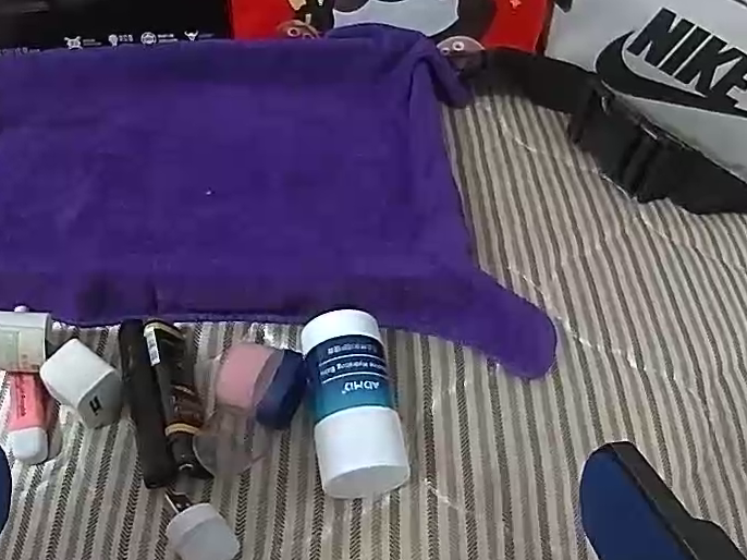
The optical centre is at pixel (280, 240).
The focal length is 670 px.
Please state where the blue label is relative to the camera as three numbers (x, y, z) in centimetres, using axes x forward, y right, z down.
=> (27.1, 2.0, 4.8)
